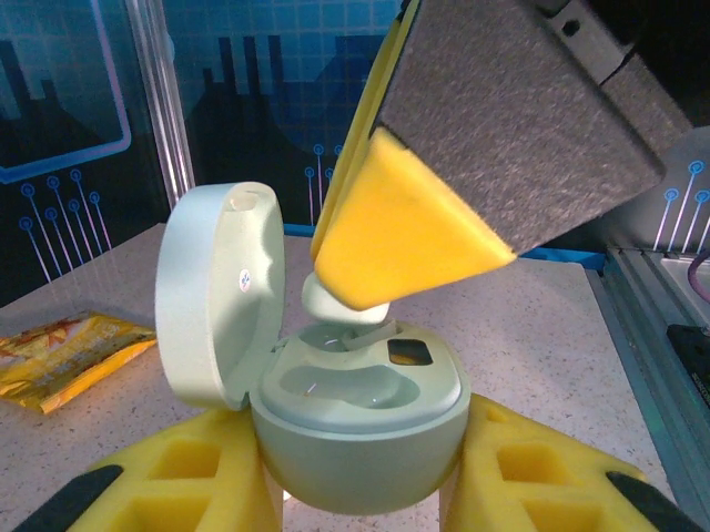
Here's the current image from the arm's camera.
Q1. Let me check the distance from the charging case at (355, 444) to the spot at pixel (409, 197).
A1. 0.041 metres

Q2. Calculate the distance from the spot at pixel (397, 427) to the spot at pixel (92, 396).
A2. 0.417 metres

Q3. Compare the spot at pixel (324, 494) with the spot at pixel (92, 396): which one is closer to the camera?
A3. the spot at pixel (324, 494)

